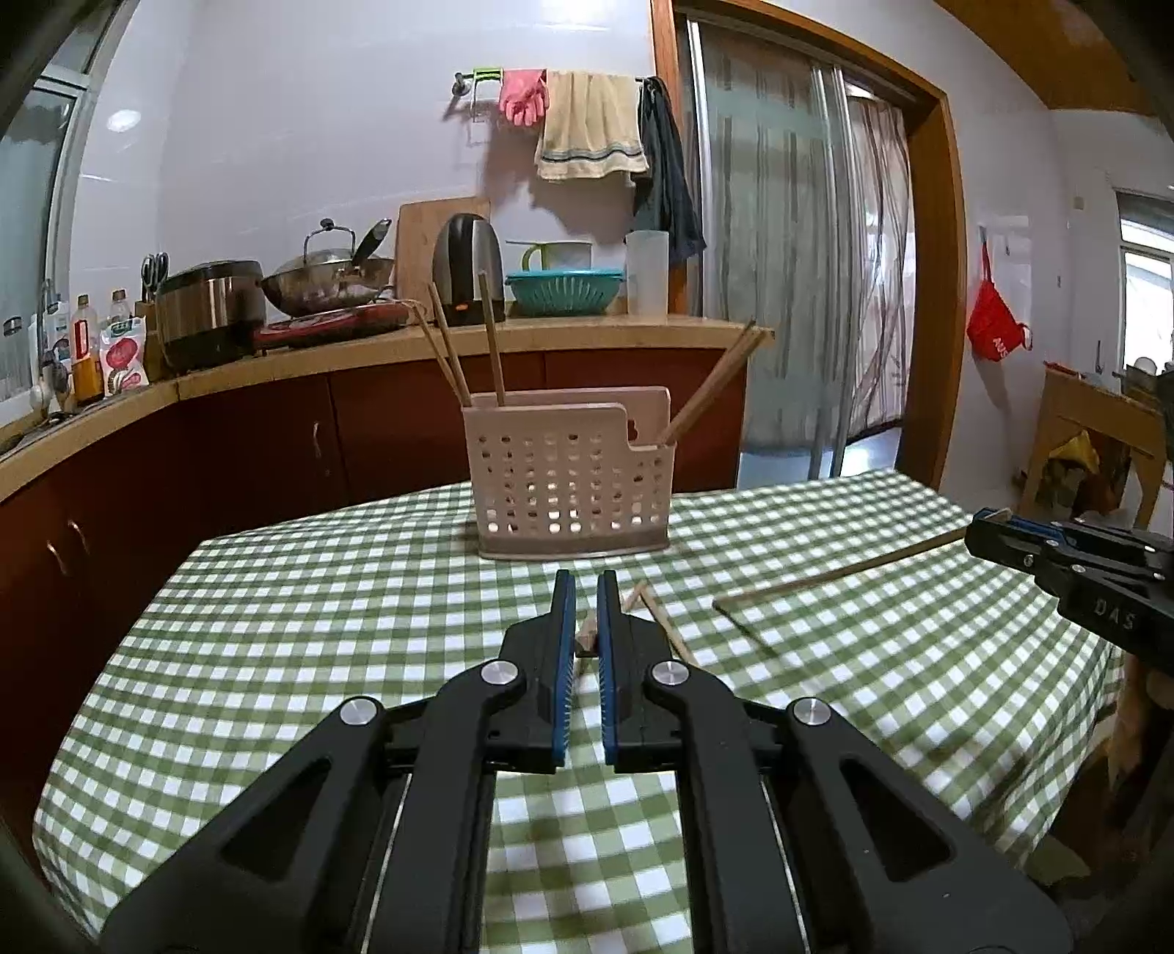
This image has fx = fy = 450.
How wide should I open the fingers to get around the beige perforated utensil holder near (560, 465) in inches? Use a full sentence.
The beige perforated utensil holder near (560, 465) is roughly 7.0 inches across.

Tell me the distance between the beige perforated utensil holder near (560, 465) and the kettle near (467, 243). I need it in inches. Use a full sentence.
Measured point to point, the beige perforated utensil holder near (560, 465) and the kettle near (467, 243) are 23.2 inches apart.

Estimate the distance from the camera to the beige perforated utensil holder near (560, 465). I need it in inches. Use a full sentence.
Measured from the camera, the beige perforated utensil holder near (560, 465) is 15.0 inches away.

